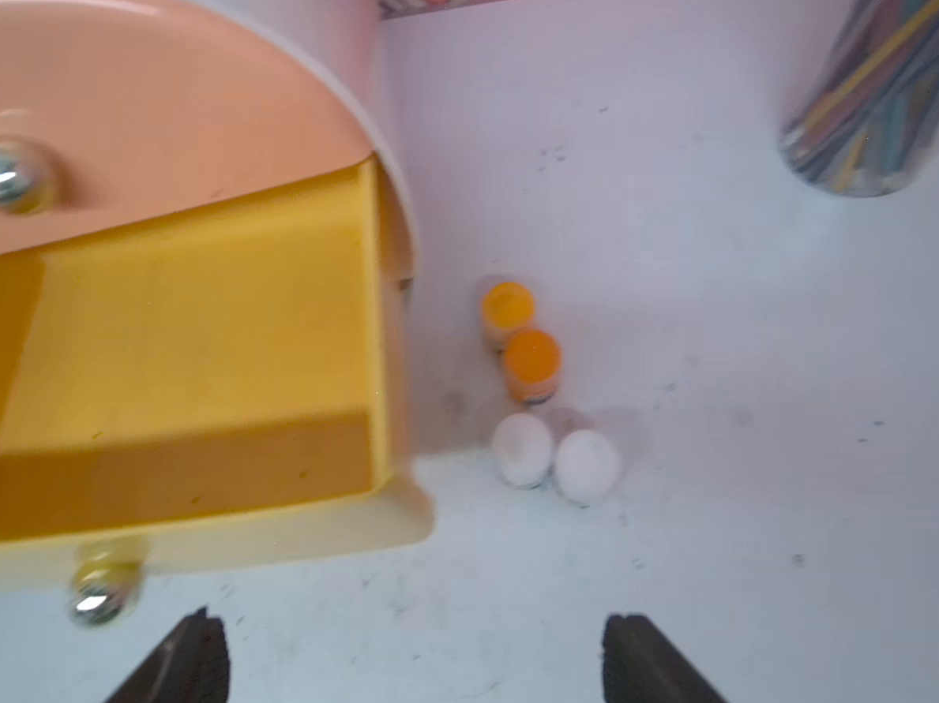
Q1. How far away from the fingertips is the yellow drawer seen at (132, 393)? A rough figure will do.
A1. 22 centimetres

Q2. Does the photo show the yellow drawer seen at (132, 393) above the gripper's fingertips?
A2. yes

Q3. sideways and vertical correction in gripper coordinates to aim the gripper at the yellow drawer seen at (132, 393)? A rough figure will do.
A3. 15 centimetres left, 5 centimetres down

